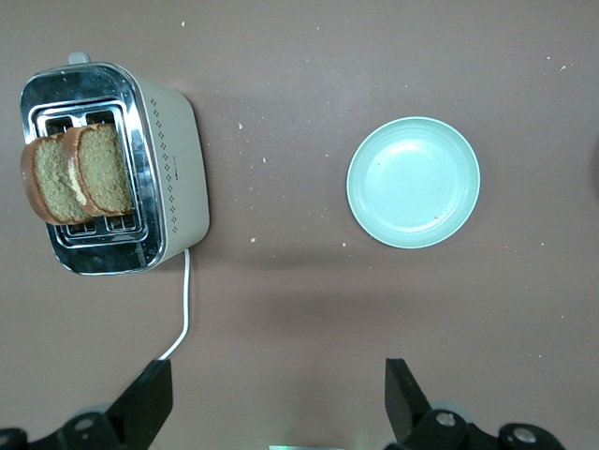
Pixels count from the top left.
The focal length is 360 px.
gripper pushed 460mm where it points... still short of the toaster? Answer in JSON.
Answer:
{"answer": false}
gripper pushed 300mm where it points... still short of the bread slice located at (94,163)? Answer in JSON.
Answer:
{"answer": false}
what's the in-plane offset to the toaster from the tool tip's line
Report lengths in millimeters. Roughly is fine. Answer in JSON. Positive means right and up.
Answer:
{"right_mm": -236, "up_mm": 193}
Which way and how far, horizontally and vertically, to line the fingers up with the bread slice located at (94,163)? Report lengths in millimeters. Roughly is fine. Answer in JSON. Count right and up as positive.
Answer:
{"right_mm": -218, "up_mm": 113}
